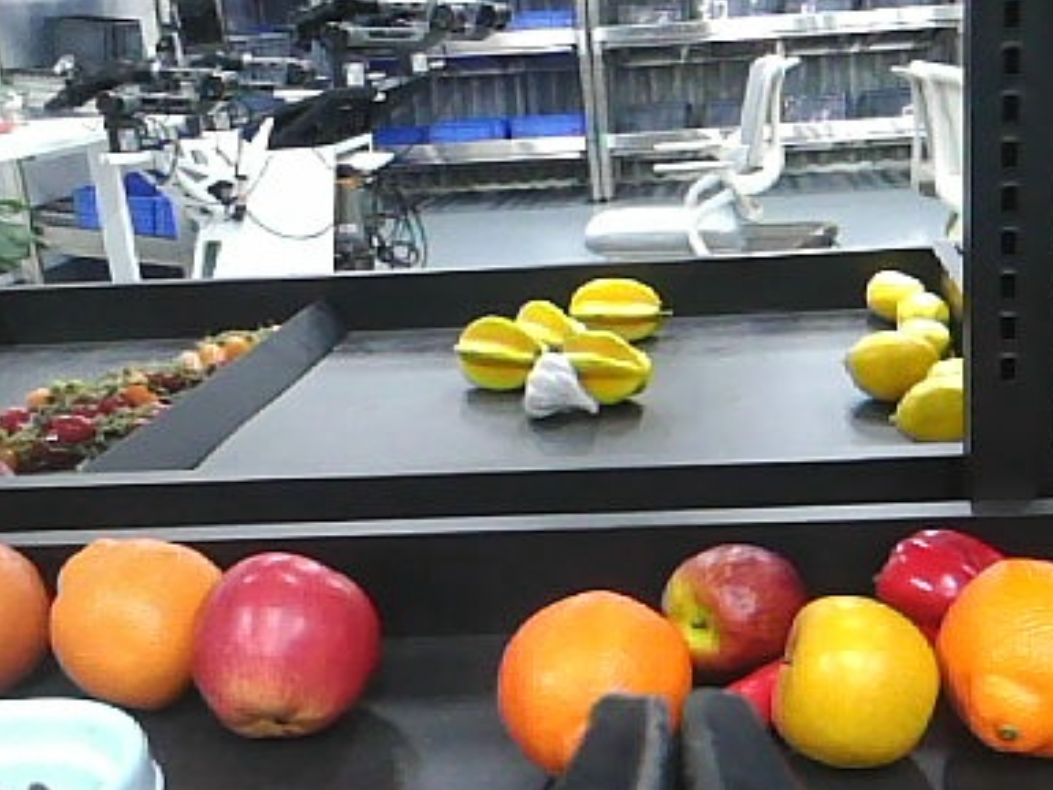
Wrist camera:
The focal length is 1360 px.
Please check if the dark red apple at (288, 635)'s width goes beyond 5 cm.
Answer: Yes
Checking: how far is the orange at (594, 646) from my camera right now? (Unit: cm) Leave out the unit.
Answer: 62.2
